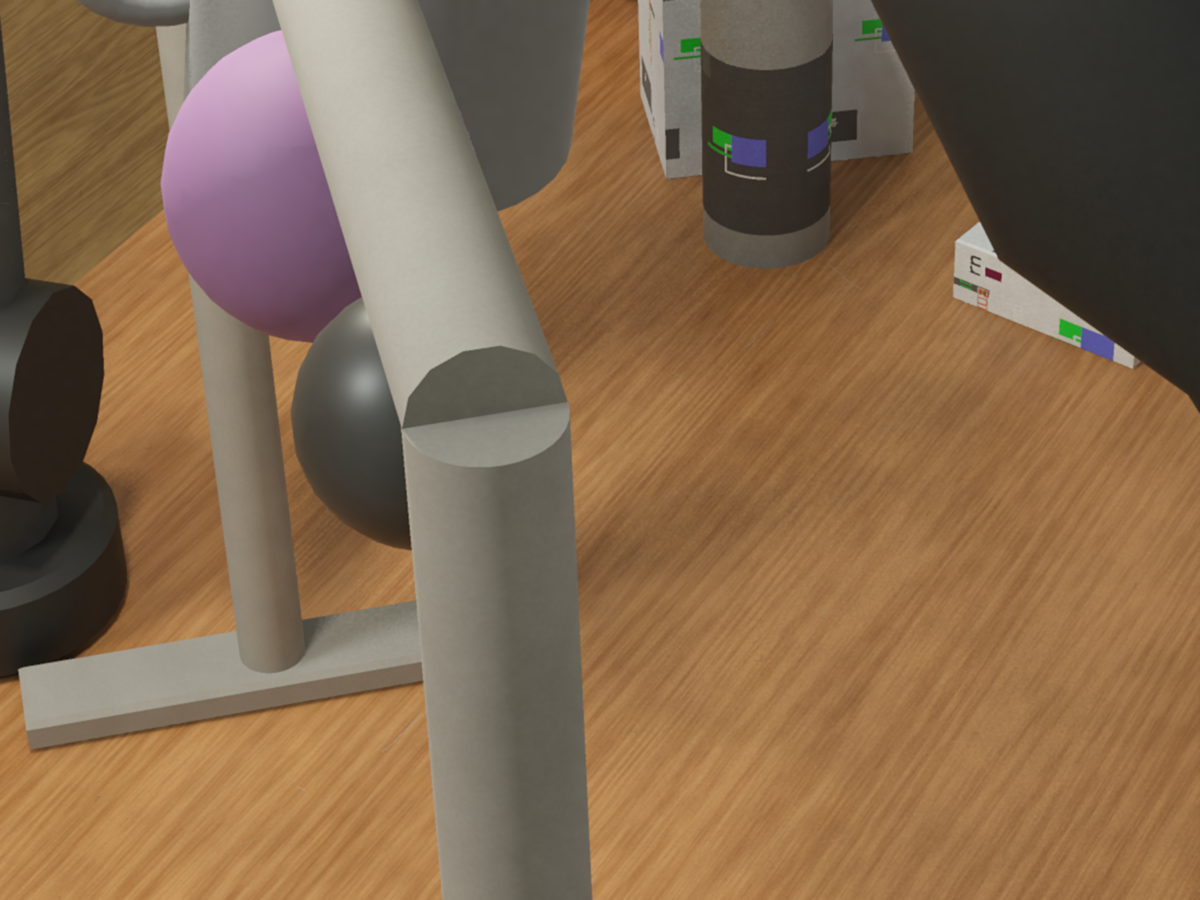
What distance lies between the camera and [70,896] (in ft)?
3.108

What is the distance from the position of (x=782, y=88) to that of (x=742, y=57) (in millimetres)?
19

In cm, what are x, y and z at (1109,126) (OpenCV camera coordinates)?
(12.4, -7.9, 77.3)

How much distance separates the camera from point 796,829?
3.150ft

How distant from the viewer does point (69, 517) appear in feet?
3.396

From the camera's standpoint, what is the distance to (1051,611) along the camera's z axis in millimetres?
1036

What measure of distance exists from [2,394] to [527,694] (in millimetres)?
581

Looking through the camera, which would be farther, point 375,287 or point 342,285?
point 342,285

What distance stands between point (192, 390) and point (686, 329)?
0.182 m

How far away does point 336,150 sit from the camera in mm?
434

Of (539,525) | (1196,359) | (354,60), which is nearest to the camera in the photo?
(539,525)

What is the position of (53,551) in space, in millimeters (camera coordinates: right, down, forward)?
(-176, 33, 1021)

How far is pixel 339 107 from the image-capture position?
438mm

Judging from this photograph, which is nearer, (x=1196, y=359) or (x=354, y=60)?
(x=354, y=60)

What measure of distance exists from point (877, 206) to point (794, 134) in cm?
7.8

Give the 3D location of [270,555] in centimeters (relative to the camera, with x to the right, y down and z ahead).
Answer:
(-10.2, 3.3, 97.8)

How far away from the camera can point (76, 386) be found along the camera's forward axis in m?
1.006

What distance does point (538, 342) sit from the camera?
39.5 centimetres

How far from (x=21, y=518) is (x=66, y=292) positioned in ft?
0.257

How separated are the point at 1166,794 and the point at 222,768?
0.291 m

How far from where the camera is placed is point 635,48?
133.1 centimetres

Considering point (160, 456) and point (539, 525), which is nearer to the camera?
point (539, 525)

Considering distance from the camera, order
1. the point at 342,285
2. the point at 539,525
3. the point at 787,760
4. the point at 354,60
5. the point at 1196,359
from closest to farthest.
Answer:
the point at 539,525 < the point at 354,60 < the point at 342,285 < the point at 1196,359 < the point at 787,760
